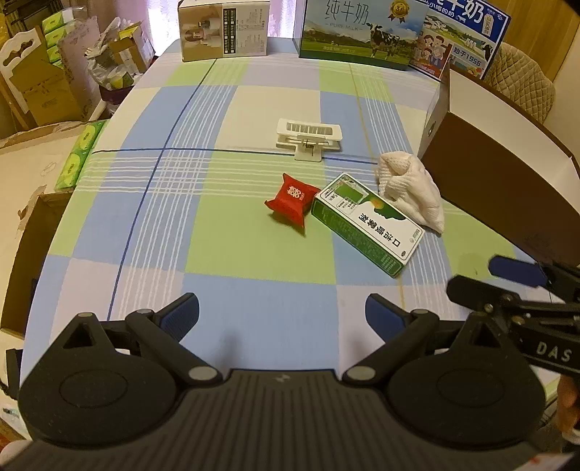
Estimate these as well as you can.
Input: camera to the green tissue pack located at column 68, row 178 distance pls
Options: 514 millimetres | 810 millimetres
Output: 514 millimetres
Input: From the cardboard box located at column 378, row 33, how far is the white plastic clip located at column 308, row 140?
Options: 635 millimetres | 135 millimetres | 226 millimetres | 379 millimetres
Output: 379 millimetres
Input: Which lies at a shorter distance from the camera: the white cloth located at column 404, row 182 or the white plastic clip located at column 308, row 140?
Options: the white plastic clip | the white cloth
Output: the white cloth
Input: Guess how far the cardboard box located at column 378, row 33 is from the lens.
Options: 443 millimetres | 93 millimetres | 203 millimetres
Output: 443 millimetres
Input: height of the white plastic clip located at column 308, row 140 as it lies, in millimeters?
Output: 27 millimetres
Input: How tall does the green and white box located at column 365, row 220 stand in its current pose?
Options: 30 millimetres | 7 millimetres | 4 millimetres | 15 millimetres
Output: 30 millimetres
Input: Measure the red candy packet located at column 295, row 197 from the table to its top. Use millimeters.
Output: 23 millimetres
